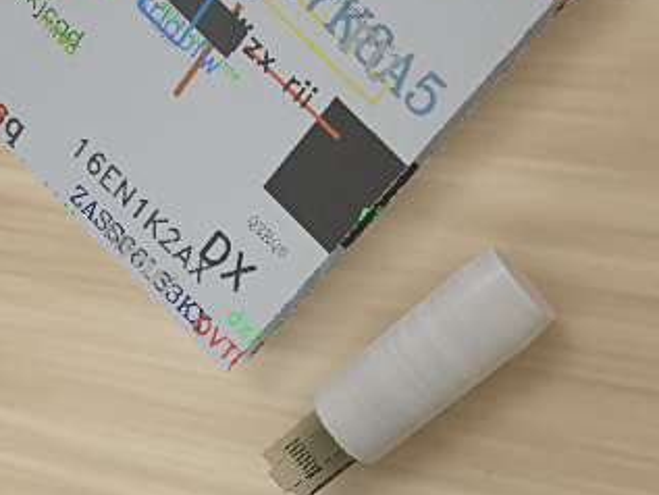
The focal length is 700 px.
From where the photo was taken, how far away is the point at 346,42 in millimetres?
114

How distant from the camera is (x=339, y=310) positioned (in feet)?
0.422

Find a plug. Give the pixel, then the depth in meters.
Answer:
(412, 373), 0.111 meters

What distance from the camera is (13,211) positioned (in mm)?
152

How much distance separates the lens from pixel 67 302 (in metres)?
0.150

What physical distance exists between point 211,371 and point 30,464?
52 millimetres

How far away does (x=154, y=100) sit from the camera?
12.7 cm

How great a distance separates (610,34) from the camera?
0.108 meters

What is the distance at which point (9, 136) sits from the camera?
13.8 cm

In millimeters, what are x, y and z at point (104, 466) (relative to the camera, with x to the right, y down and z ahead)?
(-48, 47, 151)

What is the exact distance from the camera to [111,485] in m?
0.151

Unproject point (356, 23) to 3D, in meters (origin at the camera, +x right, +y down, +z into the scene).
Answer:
(0.005, -0.035, 0.113)
